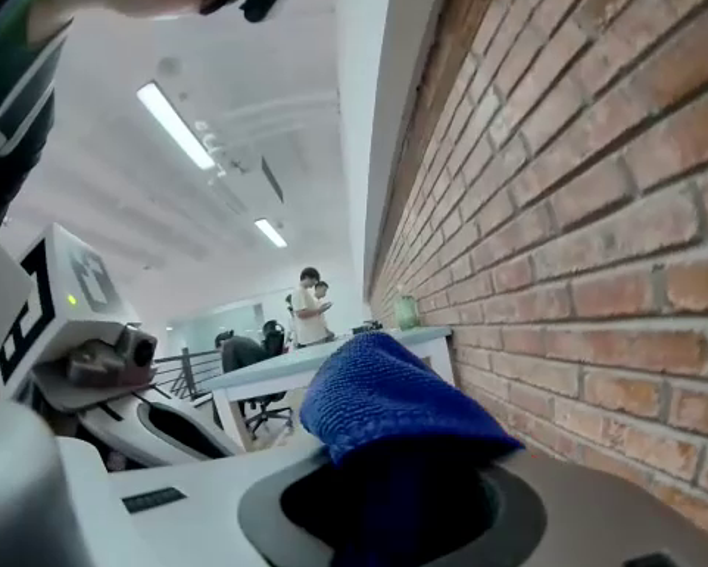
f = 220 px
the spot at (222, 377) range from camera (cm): 63.9
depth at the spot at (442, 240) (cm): 63.6
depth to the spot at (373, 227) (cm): 147.0
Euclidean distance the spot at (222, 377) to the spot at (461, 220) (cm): 83.4
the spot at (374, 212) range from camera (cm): 127.5
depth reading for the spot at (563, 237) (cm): 22.1
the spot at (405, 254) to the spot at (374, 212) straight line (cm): 33.9
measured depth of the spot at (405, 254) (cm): 111.1
